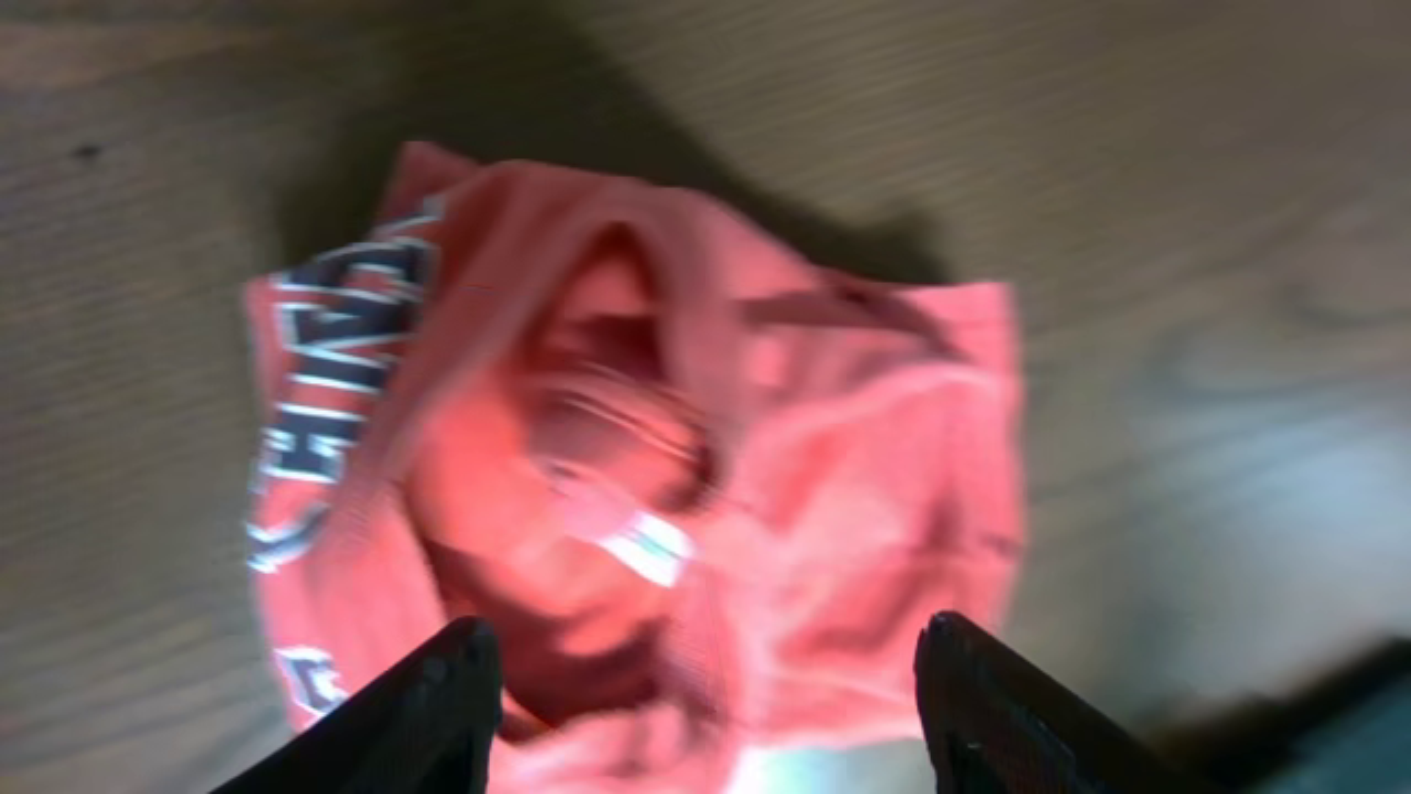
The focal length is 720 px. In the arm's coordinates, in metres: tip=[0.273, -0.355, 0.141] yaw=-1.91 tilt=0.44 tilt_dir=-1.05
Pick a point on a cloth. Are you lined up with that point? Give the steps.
Cloth: at (640, 440)
Where the gripper would land: (608, 498)
Error right in the image: about 0.008 m
Error up in the image: about 0.013 m
Image right, in the arm's axes = (cos(yaw), sin(yaw)) = (cos(-1.91), sin(-1.91)) = (-0.333, -0.943)
Image up, in the arm's axes = (-sin(yaw), cos(yaw)) = (0.943, -0.333)
Move = error right * image right + error up * image up = 0.008 * (-0.333, -0.943) + 0.013 * (0.943, -0.333) = (0.010, -0.012) m
New position = tip + move = (0.273, -0.355) + (0.010, -0.012) = (0.283, -0.367) m
Length of the move = sqrt(0.010^2 + (-0.012)^2) = 0.016 m
Lined up (within 0.02 m)? 0.016 < 0.02, so yes
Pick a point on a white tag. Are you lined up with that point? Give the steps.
White tag: at (653, 548)
Where the gripper would land: (608, 498)
Error right in the image: about 0.013 m
Error up in the image: about -0.016 m
Image right, in the arm's axes = (cos(yaw), sin(yaw)) = (cos(-1.91), sin(-1.91)) = (-0.333, -0.943)
Image up, in the arm's axes = (-sin(yaw), cos(yaw)) = (0.943, -0.333)
Move = error right * image right + error up * image up = 0.013 * (-0.333, -0.943) + (-0.016) * (0.943, -0.333) = (-0.019, -0.007) m
New position = tip + move = (0.273, -0.355) + (-0.019, -0.007) = (0.254, -0.362) m
Length of the move = sqrt((-0.019)^2 + (-0.007)^2) = 0.02025 m
Lined up (within 0.02 m)? 0.02025 >= 0.02, so no
